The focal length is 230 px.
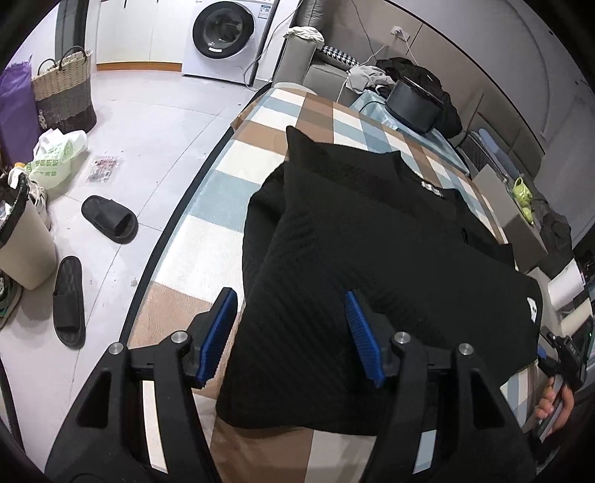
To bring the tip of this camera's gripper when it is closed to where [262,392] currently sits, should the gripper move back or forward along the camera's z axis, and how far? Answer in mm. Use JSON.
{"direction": "back", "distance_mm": 24}

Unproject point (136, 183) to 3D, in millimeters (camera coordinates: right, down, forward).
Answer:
(-628, -214, 772)

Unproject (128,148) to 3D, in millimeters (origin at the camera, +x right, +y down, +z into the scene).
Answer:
(-792, -430, 864)

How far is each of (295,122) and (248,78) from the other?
1660mm

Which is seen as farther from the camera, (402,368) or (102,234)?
(102,234)

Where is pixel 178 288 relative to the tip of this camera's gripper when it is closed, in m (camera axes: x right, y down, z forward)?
(-0.082, 0.004, 0.023)

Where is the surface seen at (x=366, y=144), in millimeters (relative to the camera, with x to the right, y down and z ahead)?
(148, -177, 405)

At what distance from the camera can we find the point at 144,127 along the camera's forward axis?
3.244ft

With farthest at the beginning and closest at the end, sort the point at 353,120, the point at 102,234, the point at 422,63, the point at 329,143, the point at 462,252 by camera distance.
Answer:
1. the point at 422,63
2. the point at 102,234
3. the point at 353,120
4. the point at 329,143
5. the point at 462,252

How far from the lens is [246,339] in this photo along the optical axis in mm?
118

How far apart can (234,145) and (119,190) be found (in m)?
0.760

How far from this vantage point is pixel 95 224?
0.596 meters

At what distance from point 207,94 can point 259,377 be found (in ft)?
5.884

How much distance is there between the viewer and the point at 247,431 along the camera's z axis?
4.27 inches

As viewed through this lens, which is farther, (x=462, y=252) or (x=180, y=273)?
(x=462, y=252)

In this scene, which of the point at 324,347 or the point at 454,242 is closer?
the point at 324,347

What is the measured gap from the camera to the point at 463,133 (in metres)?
2.300

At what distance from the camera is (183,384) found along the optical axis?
50mm

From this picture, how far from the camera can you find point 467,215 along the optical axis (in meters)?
0.368

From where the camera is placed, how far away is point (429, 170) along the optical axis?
46.1cm

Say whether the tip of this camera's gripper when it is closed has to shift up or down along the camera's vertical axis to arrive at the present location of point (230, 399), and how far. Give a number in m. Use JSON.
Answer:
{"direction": "down", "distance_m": 0.057}

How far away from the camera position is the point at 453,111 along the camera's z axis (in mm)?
1364

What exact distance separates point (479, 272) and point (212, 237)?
0.340 m

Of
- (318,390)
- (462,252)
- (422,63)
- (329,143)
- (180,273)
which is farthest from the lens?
(422,63)

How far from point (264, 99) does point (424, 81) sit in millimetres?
1948

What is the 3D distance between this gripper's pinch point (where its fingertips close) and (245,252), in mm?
65

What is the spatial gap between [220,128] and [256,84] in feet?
2.793
